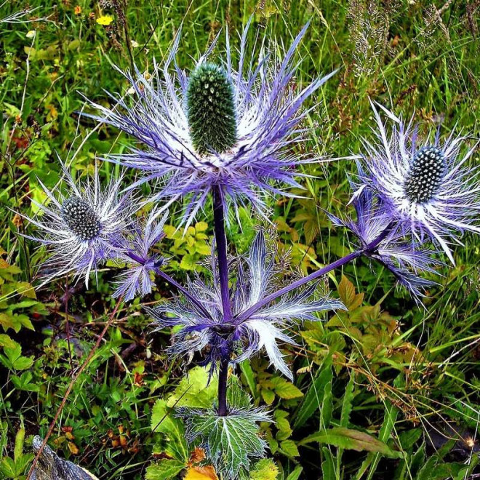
how far away is the green leaf located at (352, 441) from the camera in this shot
Answer:
421 millimetres or so.
how far away is the purple stem located at (224, 289) from the camera in this shot
Answer:
369 millimetres or so.
how far away is the branching stem located at (314, 275) from the camera in this shot
Answer:
364 millimetres or so.
how far away is the spiky leaf rosette located at (216, 127) from the camera in this shot
Answer:
341 millimetres or so.
how far away is the point at (469, 116) from the camera in this shot
Answer:
524 millimetres or so.
